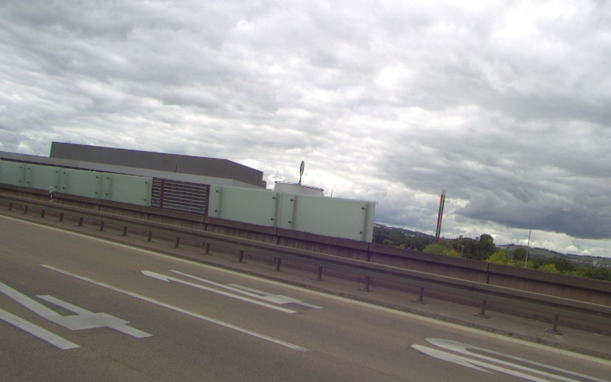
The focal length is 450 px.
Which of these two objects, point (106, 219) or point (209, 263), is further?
point (106, 219)

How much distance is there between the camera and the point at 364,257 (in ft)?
37.5

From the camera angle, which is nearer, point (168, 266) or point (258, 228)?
point (168, 266)

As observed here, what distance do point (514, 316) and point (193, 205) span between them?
10572 millimetres

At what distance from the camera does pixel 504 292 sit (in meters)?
8.06

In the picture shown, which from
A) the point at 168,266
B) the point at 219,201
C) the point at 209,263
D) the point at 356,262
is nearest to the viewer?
the point at 356,262

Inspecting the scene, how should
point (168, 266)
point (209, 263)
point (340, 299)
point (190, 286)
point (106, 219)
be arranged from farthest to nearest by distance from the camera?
1. point (106, 219)
2. point (209, 263)
3. point (168, 266)
4. point (340, 299)
5. point (190, 286)

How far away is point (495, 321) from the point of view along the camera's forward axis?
8210 mm

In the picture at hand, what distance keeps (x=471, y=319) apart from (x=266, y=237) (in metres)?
6.83

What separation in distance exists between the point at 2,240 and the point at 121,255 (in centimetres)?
271

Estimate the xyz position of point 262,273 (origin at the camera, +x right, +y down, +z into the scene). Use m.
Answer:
(-1.02, 1.93, 11.13)

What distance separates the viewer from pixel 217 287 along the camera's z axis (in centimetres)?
865

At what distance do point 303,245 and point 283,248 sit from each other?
1.39 metres

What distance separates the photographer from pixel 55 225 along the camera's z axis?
16.6 metres

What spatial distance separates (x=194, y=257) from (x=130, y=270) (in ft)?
9.34

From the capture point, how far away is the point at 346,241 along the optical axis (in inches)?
459

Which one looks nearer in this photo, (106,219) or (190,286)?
(190,286)

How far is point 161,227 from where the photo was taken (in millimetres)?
14207

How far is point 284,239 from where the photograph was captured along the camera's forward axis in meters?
13.0

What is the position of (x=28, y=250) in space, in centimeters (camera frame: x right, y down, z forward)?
(-603, 128, 1056)

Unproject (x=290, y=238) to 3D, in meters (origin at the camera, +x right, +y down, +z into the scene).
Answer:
(-0.42, 1.30, 12.91)

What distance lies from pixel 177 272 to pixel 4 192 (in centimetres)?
1742

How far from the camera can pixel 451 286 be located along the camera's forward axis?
8.77 m
